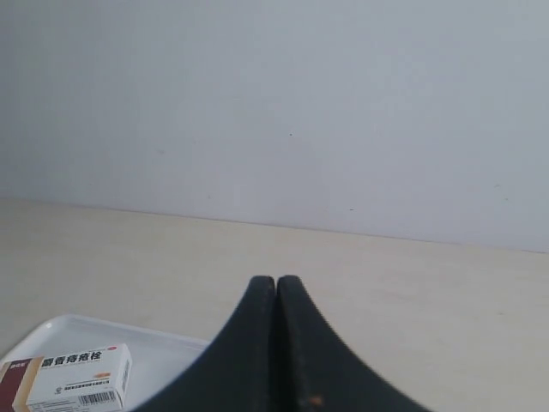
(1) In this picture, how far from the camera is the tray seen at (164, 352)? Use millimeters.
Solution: 491 millimeters
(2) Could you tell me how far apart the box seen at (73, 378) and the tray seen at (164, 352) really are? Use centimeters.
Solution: 9.8 centimeters
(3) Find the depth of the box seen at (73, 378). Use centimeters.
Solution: 42.8 centimeters
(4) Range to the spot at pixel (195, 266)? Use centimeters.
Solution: 63.7 centimeters
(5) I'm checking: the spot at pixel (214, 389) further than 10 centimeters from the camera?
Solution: no
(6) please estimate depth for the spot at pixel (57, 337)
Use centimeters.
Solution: 53.2 centimeters
